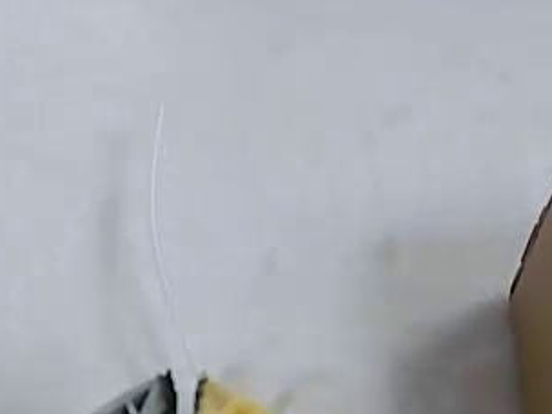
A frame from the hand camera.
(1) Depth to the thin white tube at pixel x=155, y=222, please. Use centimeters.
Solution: Roughly 22.2 cm
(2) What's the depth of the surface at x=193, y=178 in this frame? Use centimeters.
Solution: Roughly 23.0 cm
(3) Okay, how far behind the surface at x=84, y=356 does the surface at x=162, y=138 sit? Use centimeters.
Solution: Roughly 3.7 cm
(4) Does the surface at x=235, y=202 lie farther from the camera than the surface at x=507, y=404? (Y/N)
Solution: Y
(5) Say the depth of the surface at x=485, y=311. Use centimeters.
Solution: Roughly 21.0 cm
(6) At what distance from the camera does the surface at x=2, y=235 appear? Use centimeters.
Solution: Roughly 22.0 cm
